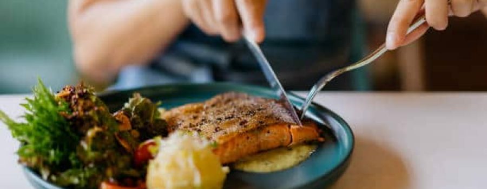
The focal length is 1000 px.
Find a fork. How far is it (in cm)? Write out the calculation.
Pixel: (353, 67)
Opposite edges: (301, 108), (425, 17)
Size in pixels = sqrt((425 - 301)^2 + (108 - 17)^2) = 154 px
Real size ≈ 12.5 cm
Depth = focal length * real size / size in pixels = 1000 * 12.5 / 154 = 81.2 cm
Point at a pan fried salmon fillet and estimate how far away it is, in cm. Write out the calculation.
Pixel: (241, 125)
Opposite edges: (163, 116), (317, 132)
Size in pixels = sqrt((317 - 163)^2 + (132 - 116)^2) = 155 px
Real size ≈ 12.1 cm
Depth = focal length * real size / size in pixels = 1000 * 12.1 / 155 = 78.1 cm
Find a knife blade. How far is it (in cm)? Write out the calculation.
Pixel: (271, 76)
Opposite edges: (244, 33), (300, 124)
Size in pixels = sqrt((300 - 244)^2 + (124 - 33)^2) = 107 px
Real size ≈ 9.3 cm
Depth = focal length * real size / size in pixels = 1000 * 9.3 / 107 = 86.9 cm
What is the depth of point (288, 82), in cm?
109.9
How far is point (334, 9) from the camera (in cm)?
114.0
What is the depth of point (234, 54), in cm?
107.4
